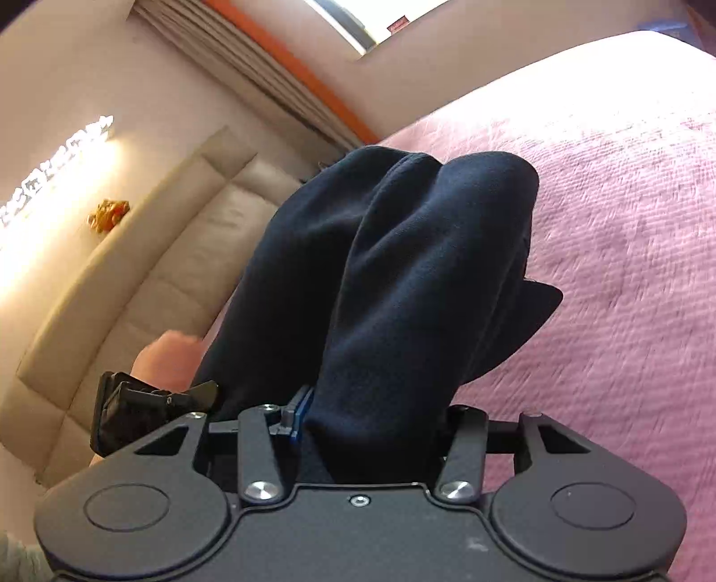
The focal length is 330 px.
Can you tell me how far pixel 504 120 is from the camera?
2.220 ft

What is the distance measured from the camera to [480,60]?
1375 millimetres

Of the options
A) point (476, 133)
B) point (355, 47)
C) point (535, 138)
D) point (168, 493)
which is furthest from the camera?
point (355, 47)

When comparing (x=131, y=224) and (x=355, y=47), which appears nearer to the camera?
(x=131, y=224)

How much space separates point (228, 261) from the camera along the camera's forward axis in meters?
1.379

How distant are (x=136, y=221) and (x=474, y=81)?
1.902m

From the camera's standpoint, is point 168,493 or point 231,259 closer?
point 168,493

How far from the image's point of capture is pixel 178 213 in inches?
51.55

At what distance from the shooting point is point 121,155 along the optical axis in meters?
1.271

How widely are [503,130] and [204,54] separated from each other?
2022mm

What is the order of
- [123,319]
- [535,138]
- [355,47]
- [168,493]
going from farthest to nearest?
1. [355,47]
2. [123,319]
3. [535,138]
4. [168,493]

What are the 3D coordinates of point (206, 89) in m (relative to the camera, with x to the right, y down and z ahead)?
(-1.028, -1.494, 1.623)

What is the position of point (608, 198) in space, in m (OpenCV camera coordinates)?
(0.317, -0.155, 0.328)

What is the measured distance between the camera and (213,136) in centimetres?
150.9

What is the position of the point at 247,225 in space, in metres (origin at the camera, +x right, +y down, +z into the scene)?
(-0.554, -0.439, 1.468)

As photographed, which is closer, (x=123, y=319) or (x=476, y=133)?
(x=476, y=133)

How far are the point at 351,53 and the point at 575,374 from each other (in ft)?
6.949

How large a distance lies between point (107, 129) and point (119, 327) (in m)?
1.164

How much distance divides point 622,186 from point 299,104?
6.465 ft

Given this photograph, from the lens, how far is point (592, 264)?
0.308 meters

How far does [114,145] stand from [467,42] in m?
2.009

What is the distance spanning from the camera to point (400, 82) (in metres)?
1.644

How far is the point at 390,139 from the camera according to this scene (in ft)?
4.155
